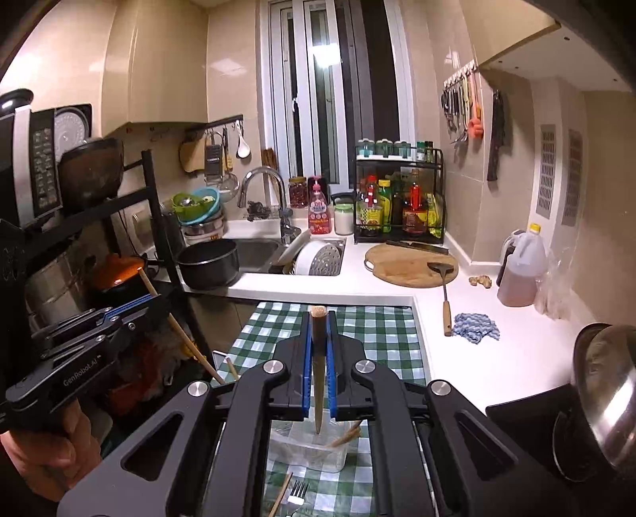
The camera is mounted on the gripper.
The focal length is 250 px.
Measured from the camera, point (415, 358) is 51.7 centimetres away.
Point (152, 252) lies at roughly 99.5 centimetres from the camera.
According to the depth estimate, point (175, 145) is 110.7 centimetres from the camera.
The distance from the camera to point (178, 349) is 88.0 centimetres.
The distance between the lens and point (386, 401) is 6.2 centimetres.
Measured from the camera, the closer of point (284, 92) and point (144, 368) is point (144, 368).
